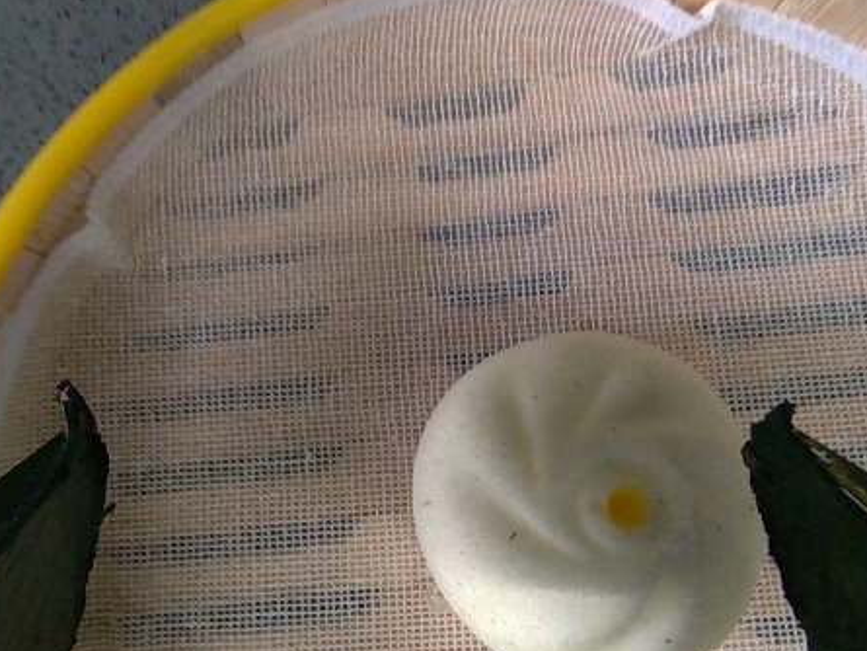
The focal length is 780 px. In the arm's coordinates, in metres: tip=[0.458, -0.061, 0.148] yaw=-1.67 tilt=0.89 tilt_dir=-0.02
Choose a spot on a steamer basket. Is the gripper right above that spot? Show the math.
Steamer basket: at (669, 123)
Going straight down, the gripper lands at: (415, 470)
Error right in the image: about 0.052 m
Error up in the image: about 0.072 m
Image right, in the arm's axes = (cos(yaw), sin(yaw)) = (cos(-1.67), sin(-1.67)) = (-0.099, -0.995)
Image up, in the arm's axes = (-sin(yaw), cos(yaw)) = (0.995, -0.099)
Move = error right * image right + error up * image up = 0.052 * (-0.099, -0.995) + 0.072 * (0.995, -0.099) = (0.066, -0.059) m
New position = tip + move = (0.458, -0.061) + (0.066, -0.059) = (0.524, -0.120) m
Length of the move = sqrt(0.066^2 + (-0.059)^2) = 0.089 m
Lined up (within 0.02 m)? 0.089 >= 0.02, so no
